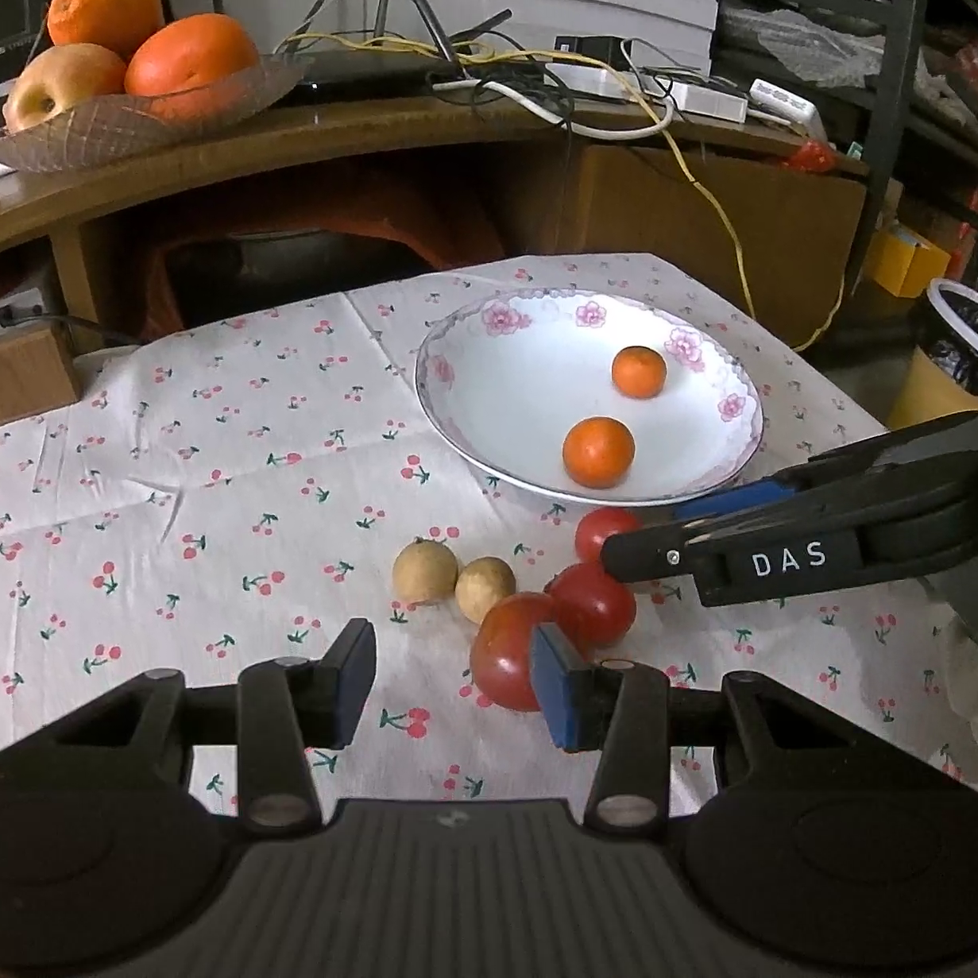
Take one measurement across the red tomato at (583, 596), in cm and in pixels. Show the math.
Actual span ≈ 3.2 cm
Edges: (560, 573), (622, 636)
Span in the image = sqrt((622 - 560)^2 + (636 - 573)^2) = 88 px
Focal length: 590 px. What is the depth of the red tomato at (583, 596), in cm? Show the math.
Depth = focal length * actual span / span in the image = 590 * 3.2 / 88 = 21.5 cm
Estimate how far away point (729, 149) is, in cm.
47.2
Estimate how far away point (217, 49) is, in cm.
25.1
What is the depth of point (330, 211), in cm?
42.6
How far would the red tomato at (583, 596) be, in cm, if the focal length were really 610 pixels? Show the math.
Depth = focal length * actual span / span in the image = 610 * 3.2 / 88 = 22.2 cm
